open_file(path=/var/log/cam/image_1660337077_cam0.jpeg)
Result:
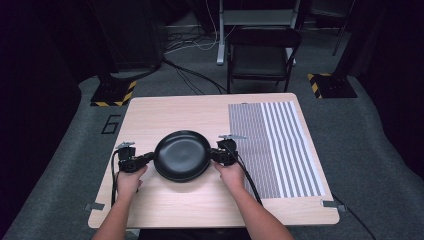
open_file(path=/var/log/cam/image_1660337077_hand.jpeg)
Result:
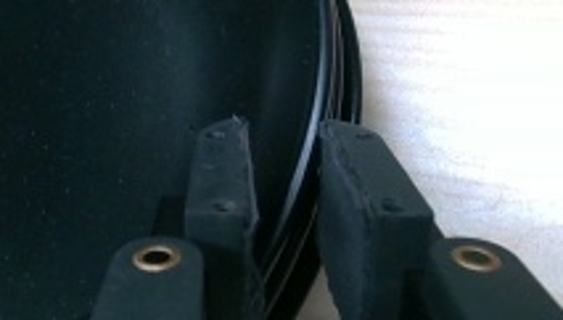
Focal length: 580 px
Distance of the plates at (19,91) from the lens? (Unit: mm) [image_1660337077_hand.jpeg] 203 mm
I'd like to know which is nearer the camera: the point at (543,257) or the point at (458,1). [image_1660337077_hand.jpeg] the point at (543,257)
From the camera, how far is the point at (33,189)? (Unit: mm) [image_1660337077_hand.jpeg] 184 mm
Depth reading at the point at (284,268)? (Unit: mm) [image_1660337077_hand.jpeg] 95 mm
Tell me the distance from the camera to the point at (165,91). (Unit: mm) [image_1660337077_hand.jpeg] 177 mm
